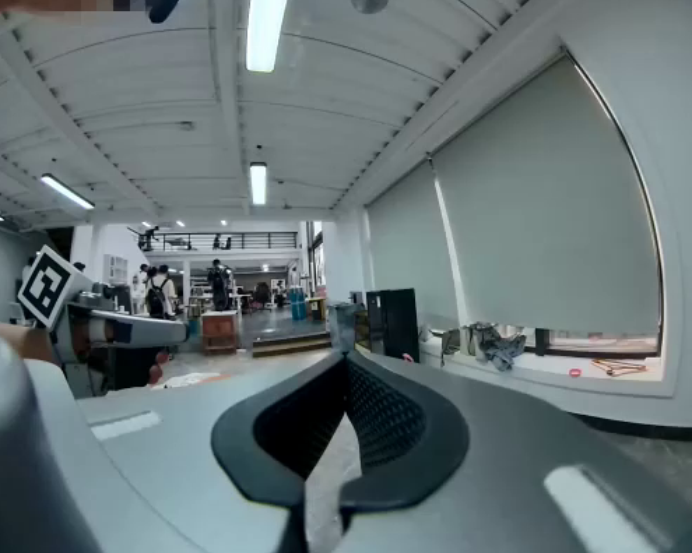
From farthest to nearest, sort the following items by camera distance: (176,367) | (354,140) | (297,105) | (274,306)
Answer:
1. (274,306)
2. (176,367)
3. (354,140)
4. (297,105)

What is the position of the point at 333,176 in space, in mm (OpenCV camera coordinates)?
(-214, -1686, 3271)

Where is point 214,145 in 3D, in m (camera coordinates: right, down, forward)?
(-1.617, -1.548, 1.987)

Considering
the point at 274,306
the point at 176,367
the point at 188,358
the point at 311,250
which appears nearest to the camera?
the point at 176,367

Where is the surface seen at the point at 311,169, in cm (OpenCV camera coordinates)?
(-54.7, -165.0, 294.8)

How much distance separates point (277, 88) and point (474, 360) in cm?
308.8

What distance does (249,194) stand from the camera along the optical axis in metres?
3.215

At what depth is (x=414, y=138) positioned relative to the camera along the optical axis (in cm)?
202.3

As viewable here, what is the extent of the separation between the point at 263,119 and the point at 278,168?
1.018m

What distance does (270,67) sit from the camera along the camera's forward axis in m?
0.891

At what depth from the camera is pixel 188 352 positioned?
3.478 metres

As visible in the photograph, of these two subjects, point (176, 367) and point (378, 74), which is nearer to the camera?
point (378, 74)

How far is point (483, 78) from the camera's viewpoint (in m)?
1.101

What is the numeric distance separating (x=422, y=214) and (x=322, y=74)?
6.342 feet

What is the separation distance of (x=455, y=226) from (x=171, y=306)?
14.925ft

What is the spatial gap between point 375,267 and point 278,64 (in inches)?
127.35

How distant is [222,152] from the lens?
215.3 cm

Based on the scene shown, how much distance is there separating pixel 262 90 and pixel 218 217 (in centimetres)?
309.3

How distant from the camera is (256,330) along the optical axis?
15.668 ft

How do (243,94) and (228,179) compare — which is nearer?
(243,94)

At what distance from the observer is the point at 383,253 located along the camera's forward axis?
11.421ft

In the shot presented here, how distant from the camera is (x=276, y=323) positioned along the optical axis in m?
5.482

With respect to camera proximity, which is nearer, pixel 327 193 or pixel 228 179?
pixel 228 179
